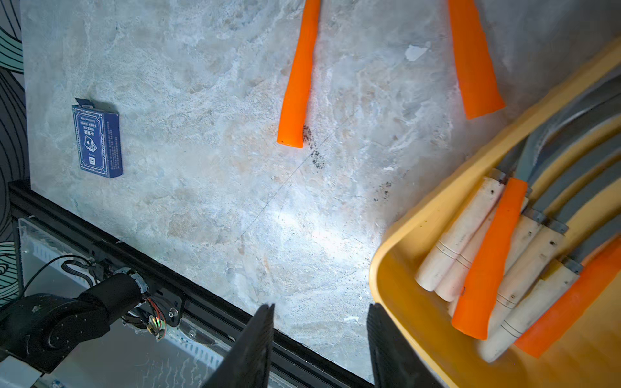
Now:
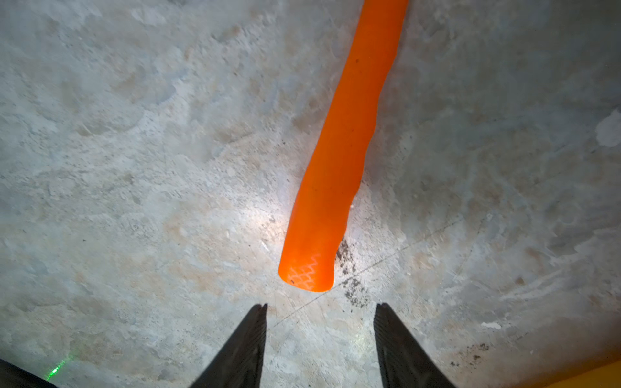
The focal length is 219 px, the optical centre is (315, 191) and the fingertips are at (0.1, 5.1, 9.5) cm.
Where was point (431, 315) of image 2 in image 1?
[357, 167]
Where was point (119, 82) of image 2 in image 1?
[209, 65]
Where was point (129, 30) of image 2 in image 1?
[215, 43]
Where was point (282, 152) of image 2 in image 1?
[277, 87]
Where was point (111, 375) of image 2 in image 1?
[189, 245]
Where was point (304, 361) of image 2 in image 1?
[295, 212]
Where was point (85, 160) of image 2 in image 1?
[190, 105]
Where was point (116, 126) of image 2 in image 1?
[206, 86]
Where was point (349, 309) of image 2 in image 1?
[315, 171]
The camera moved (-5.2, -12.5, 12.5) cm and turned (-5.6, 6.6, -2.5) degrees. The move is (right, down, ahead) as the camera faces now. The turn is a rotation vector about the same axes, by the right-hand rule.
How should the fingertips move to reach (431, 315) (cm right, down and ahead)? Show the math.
Match in image 1: (357, 167)
Lens distortion: small
Corrected for the turn = (357, 167) rotated by (5.6, -6.6, 2.5) degrees = (333, 147)
Shift in y = 147 − 315 = -168 px
Pixels from centre = 147 − 191 = -44 px
Depth = (focal length × move down − pixels from centre × move ahead) / shift = (219 × (-12.5) − (-44) × 12.5) / (-168) = (-2737.5 − (-550)) / (-168) = -2187.5 / (-168) = 13.0 cm
Right of the camera ≈ 6.9 cm
Down from the camera ≈ 6.9 cm
From the fingertips = (right, down, depth) − fingertips = (6.9, 6.9, 13.0) − (0.1, 5.1, 9.5) = (6.8, 1.8, 3.5) cm
Between the fingers? no
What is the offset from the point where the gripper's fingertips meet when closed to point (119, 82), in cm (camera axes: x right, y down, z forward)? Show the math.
Match in image 1: (209, 65)
Lens distortion: small, but non-square pixels can throw off triangulation
Depth ≈ 11.7 cm
Right of the camera ≈ -10.6 cm
Down from the camera ≈ -5.5 cm
From the fingertips = (right, down, depth) − fingertips = (-10.6, -5.5, 11.7) − (0.1, 5.1, 9.5) = (-10.7, -10.6, 2.2) cm
Between the fingers? no
